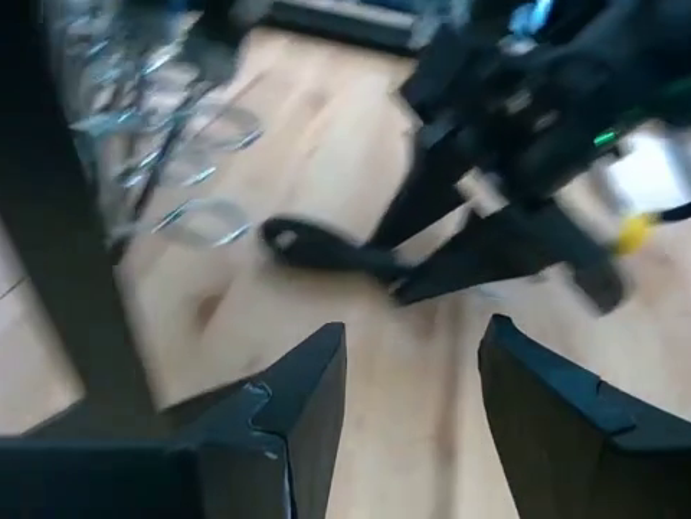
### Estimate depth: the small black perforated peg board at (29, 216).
Maybe 108 mm.

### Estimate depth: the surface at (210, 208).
Maybe 311 mm.

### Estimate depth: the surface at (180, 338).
Maybe 233 mm.

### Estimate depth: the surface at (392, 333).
Maybe 254 mm.

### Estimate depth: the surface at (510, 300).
Maybe 287 mm.

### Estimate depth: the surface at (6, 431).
Maybe 189 mm.

